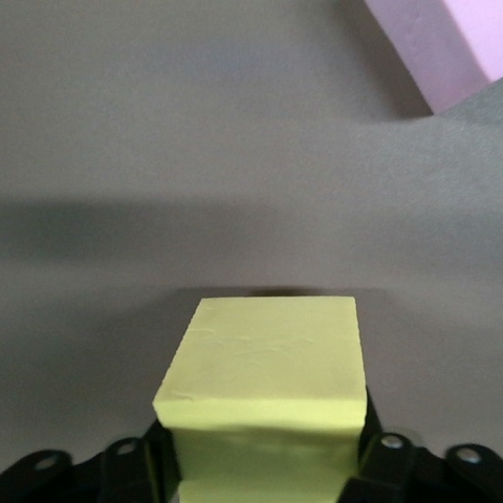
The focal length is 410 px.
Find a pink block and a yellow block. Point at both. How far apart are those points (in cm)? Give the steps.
Pink block: pixel (457, 46), depth ≈ 13.4 cm
Yellow block: pixel (261, 398), depth ≈ 11.3 cm
Gap in the image plane ≈ 12.6 cm
Depth gap = 13.4 - 11.3 = 2.1 cm
Total distance = sqrt(gap in the image plane^2 + depth gap^2) = sqrt(12.6^2 + 2.1^2) = 12.8 cm
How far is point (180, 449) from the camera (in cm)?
12.2
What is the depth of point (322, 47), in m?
0.182
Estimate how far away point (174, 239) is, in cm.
20.1
